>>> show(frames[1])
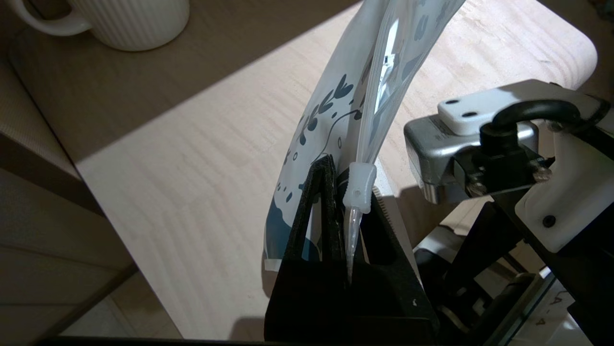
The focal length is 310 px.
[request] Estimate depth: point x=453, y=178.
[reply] 127 mm.
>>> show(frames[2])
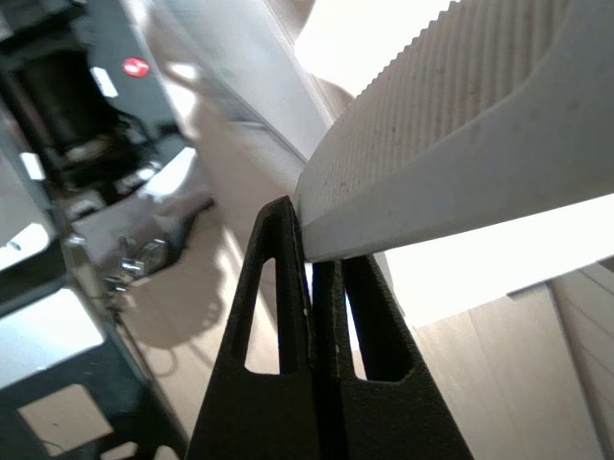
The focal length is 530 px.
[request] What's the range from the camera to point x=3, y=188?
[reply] 330 mm.
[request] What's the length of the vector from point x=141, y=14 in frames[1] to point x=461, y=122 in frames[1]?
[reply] 247 mm.
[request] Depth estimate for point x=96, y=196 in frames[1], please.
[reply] 223 mm.
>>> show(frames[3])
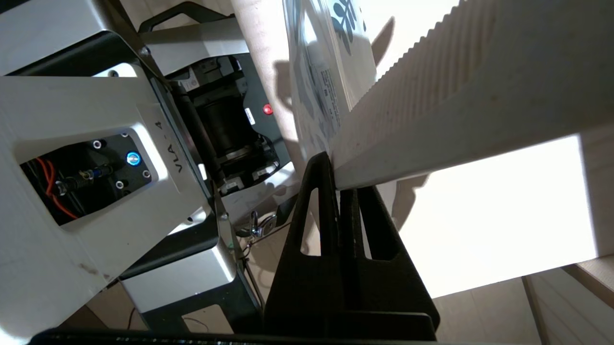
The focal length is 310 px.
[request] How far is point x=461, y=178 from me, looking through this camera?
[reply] 231 mm.
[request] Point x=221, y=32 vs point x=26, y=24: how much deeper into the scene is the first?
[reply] 409 mm.
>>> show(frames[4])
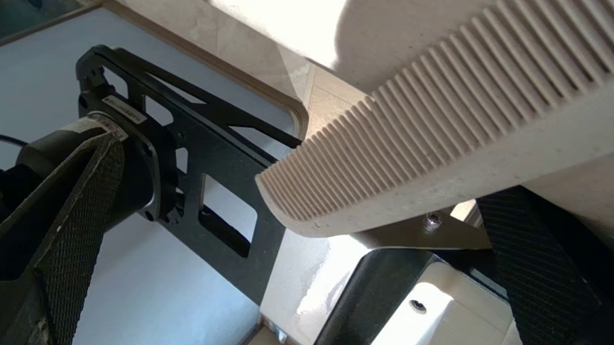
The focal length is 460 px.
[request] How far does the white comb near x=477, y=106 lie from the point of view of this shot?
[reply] 71 mm.
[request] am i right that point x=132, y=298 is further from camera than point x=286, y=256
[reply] Yes.
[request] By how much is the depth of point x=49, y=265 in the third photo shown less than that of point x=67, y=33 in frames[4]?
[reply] 989 mm.
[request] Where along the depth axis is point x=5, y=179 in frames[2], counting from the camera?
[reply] 337 mm.
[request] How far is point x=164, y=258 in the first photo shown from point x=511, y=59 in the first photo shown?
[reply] 355 mm.
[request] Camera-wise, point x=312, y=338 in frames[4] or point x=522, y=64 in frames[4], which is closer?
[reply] Point x=522, y=64 in frames[4].
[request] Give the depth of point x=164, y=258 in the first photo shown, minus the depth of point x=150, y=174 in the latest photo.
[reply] -117 mm.
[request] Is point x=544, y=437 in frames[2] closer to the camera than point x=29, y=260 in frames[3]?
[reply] No.
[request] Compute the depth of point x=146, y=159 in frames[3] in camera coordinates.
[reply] 327 mm.
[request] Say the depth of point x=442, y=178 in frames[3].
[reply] 233 mm.
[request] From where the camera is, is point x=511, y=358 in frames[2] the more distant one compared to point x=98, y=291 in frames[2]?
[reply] Yes.
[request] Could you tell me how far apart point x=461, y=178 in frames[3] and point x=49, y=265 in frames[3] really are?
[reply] 269 mm.
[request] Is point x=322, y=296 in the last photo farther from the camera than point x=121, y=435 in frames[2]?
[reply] No.
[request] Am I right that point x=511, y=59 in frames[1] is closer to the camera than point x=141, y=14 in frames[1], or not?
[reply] No.
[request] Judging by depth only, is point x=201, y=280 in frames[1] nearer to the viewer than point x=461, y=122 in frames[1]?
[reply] No.
